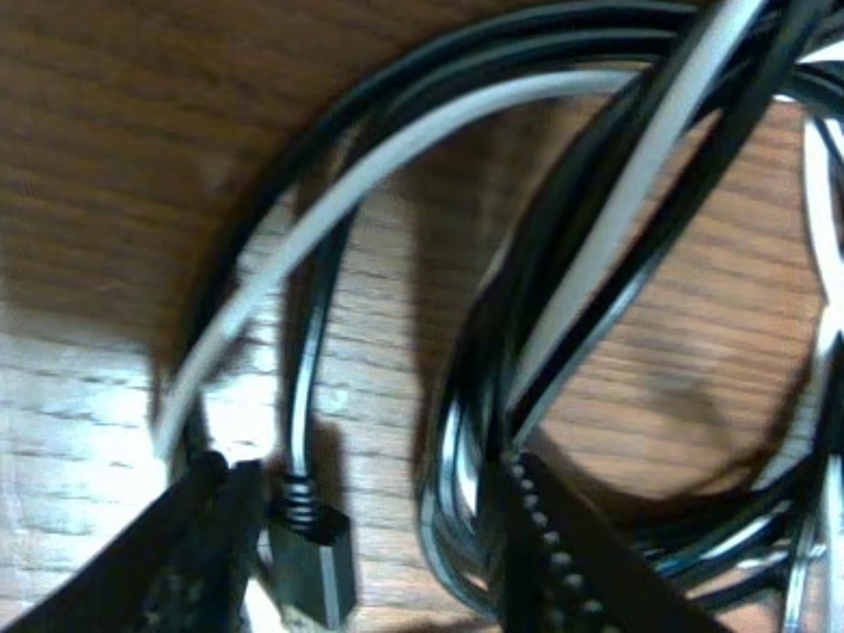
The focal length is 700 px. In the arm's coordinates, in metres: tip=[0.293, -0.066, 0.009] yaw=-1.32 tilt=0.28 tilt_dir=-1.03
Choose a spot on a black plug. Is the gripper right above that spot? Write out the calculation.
Black plug: at (311, 528)
Where the gripper would land: (331, 406)
Offset right in the image ≈ -0.005 m
Offset up in the image ≈ -0.017 m
Image right, in the arm's axes = (cos(yaw), sin(yaw)) = (cos(-1.32), sin(-1.32)) = (0.248, -0.969)
Image up, in the arm's axes = (-sin(yaw), cos(yaw)) = (0.969, 0.248)
Move = offset right · image right + offset up · image up = -0.005 · (0.248, -0.969) + (-0.017) · (0.969, 0.248) = (-0.018, 0.001) m
Goal = tip + move = (0.293, -0.066) + (-0.018, 0.001) = (0.275, -0.065) m
Distance to move = √((-0.018)² + 0.001²) = 0.018 m
Lined up (within 0.02 m)? 0.018 < 0.02, so yes
